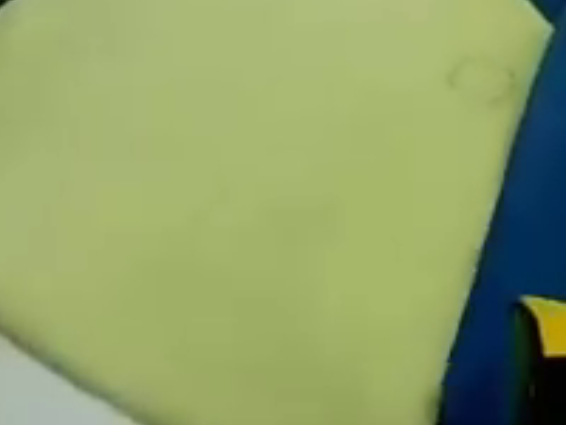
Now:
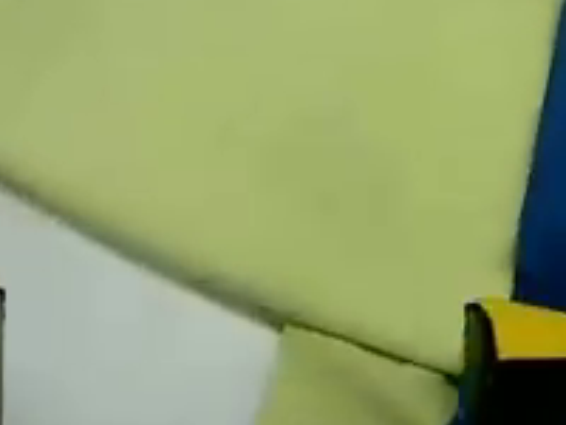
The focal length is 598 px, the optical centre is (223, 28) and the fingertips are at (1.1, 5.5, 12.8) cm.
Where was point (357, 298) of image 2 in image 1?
out of view
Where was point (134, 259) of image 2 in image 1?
[71, 376]
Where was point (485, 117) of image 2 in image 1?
[426, 252]
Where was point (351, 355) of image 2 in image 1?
out of view
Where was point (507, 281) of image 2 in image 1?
out of view
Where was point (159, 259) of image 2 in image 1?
[94, 380]
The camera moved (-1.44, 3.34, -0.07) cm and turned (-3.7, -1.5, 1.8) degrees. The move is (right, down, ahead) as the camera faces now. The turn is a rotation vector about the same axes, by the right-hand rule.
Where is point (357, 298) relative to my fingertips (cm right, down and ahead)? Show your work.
Same point in image 1: out of view, so can't triangulate
Depth ~ 15.7 cm
Right of the camera ~ 3.9 cm
Down from the camera ~ 7.8 cm
Offset = (right, down, depth) - fingertips = (3.9, 7.8, 15.7) - (1.1, 5.5, 12.8) = (2.8, 2.3, 2.9) cm
Would closing now pinch that exact spot? no
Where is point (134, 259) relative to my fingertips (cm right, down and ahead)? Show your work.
Same point in image 1: (71, 376)
Lens distortion: too large to triangulate
Depth ~ 18.3 cm
Right of the camera ~ -2.9 cm
Down from the camera ~ 7.5 cm
Offset = (right, down, depth) - fingertips = (-2.9, 7.5, 18.3) - (1.1, 5.5, 12.8) = (-4.0, 2.0, 5.5) cm
Would closing now pinch that exact spot? no
